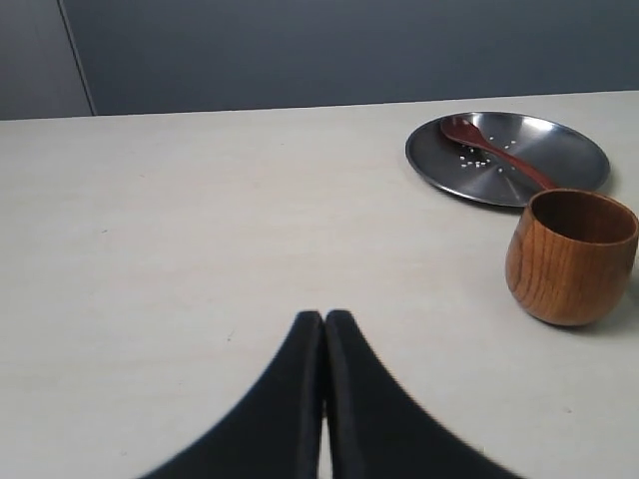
Q: Please report the distance between the lens and the spot at pixel x=199, y=423. Measure in inches. Reply in plain English.
A: The estimated depth of the spot at pixel x=199, y=423 from the camera is 11.4 inches.
Q: Please report the distance between the lens and the spot at pixel x=329, y=338. Measure in inches. Reply in plain English.
A: The estimated depth of the spot at pixel x=329, y=338 from the camera is 3.9 inches.
Q: Please report the distance between the lens and the spot at pixel x=415, y=244. Measure in inches. Reply in plain English.
A: The estimated depth of the spot at pixel x=415, y=244 from the camera is 16.5 inches.
